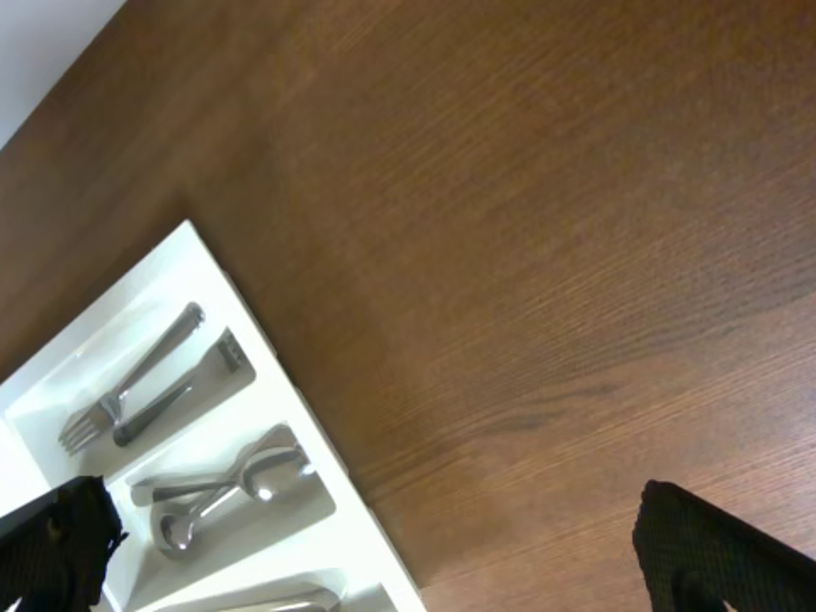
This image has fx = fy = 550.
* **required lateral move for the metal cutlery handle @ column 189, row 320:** Left.
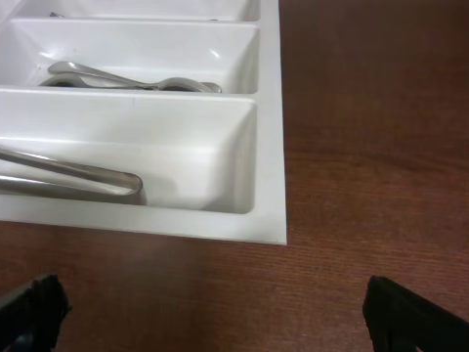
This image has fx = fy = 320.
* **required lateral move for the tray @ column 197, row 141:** Left.
